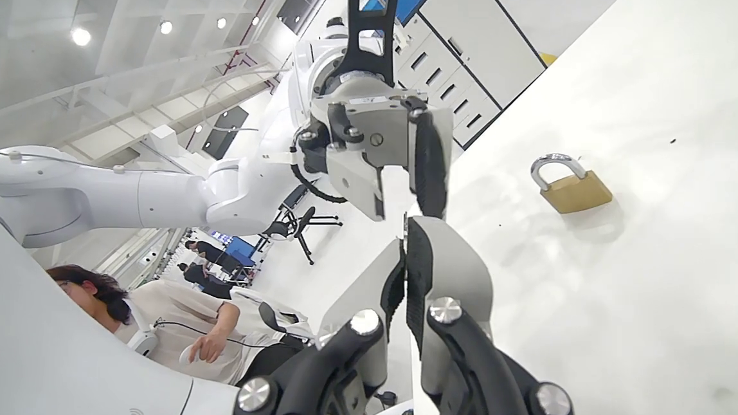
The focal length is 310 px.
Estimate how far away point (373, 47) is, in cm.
22.6
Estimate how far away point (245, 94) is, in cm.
552.3
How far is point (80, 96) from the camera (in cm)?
342.5
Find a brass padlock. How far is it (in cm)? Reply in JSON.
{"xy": [581, 190], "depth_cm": 24.2}
